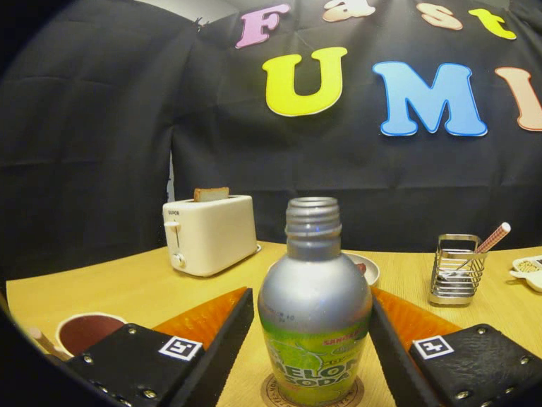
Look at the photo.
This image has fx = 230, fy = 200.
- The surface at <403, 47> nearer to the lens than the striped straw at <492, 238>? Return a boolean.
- false
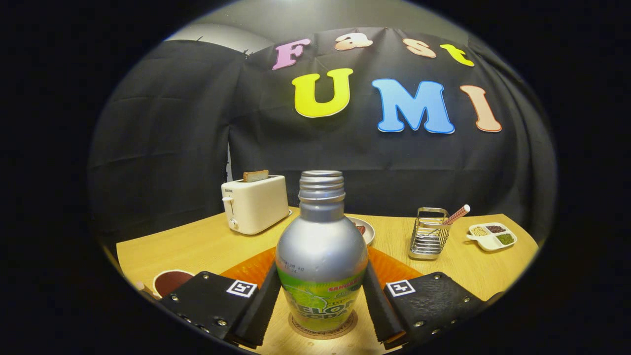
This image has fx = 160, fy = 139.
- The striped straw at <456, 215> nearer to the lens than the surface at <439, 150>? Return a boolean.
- true
